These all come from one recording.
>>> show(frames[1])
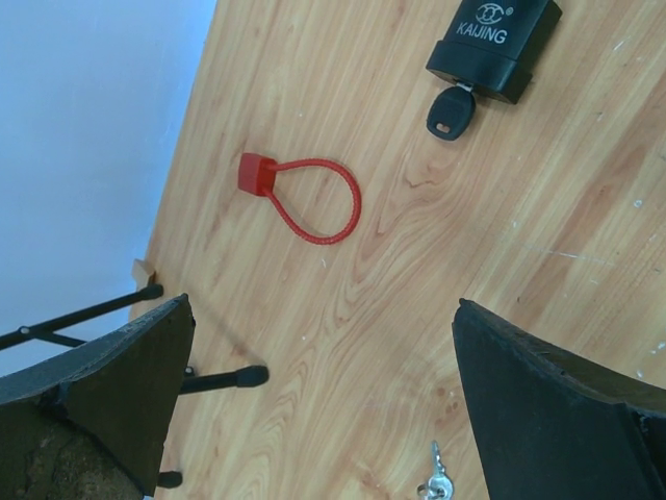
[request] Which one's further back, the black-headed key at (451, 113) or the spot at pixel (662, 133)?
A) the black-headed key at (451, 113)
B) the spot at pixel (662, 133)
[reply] A
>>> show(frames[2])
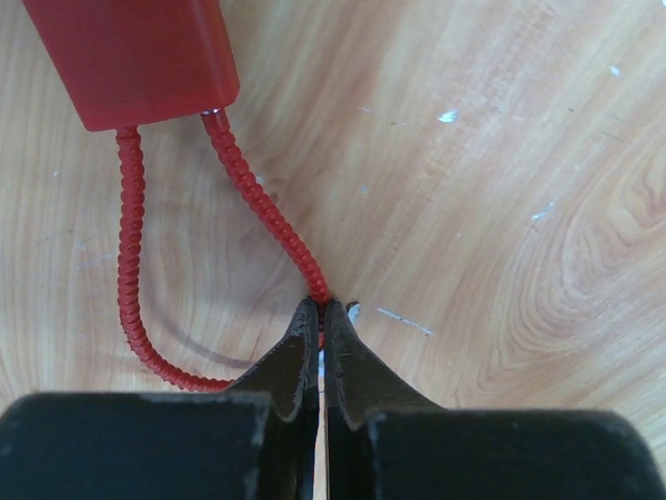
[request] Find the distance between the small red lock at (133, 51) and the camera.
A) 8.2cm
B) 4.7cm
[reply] A
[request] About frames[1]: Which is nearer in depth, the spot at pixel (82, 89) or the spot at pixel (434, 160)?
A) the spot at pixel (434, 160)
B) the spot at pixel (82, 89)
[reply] A
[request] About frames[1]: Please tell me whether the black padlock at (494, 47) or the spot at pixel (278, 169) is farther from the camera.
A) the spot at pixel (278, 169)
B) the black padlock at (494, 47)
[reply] A
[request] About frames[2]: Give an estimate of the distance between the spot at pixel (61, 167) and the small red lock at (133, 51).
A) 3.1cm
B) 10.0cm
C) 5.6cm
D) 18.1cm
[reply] C
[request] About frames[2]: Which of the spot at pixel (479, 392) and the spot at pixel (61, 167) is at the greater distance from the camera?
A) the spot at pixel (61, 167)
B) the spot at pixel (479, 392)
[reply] B
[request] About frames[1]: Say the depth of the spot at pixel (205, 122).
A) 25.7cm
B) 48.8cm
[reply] B
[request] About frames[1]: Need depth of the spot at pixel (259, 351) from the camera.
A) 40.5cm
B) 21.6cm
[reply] A
